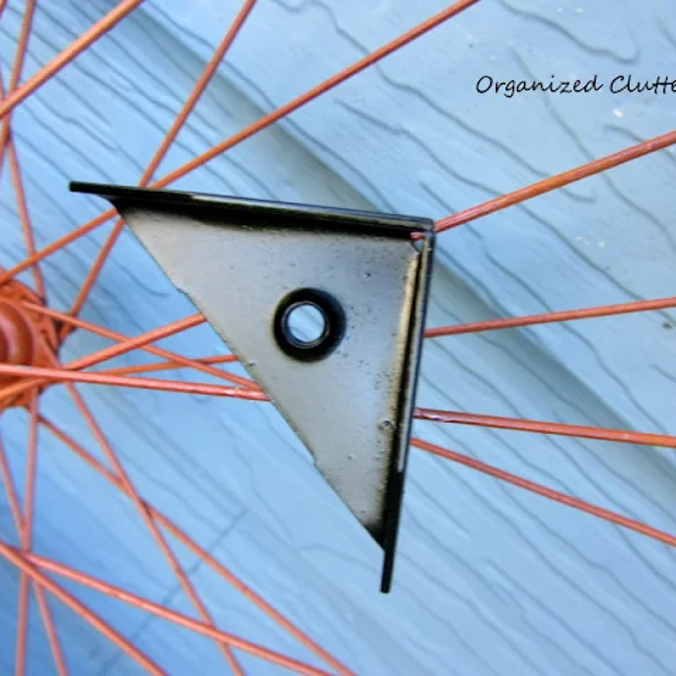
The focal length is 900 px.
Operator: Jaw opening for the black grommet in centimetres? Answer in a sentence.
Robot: Width-wise, the black grommet comes in at 1.8 centimeters.
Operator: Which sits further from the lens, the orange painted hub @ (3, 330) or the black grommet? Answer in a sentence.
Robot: Of the two, the black grommet and the orange painted hub @ (3, 330), the farther is the orange painted hub.
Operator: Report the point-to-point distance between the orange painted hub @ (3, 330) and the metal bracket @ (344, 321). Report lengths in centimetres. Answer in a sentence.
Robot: The orange painted hub @ (3, 330) and the metal bracket @ (344, 321) sit about 16.8 centimeters from each other.
